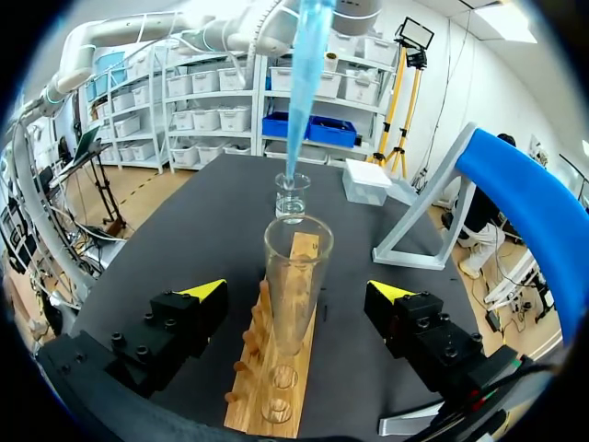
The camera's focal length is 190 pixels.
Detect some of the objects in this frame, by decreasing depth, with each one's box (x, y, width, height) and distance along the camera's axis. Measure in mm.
white storage bin: [131, 141, 25, 20], 1989 mm
white storage bin: [265, 143, 63, 22], 1966 mm
white storage bin: [224, 145, 27, 11], 1863 mm
white storage bin: [195, 139, 31, 26], 1857 mm
white storage bin: [172, 110, 22, 21], 1720 mm
white storage bin: [192, 109, 29, 22], 1650 mm
white storage bin: [218, 106, 33, 26], 1603 mm
blue storage bin: [308, 116, 49, 32], 1528 mm
white storage bin: [191, 71, 28, 23], 1434 mm
white storage bin: [167, 76, 25, 22], 1426 mm
white storage bin: [218, 68, 28, 23], 1400 mm
white storage bin: [270, 67, 22, 25], 1381 mm
white storage bin: [316, 72, 26, 27], 1285 mm
white storage bin: [342, 159, 49, 47], 432 mm
clear glass beaker: [275, 173, 35, 45], 342 mm

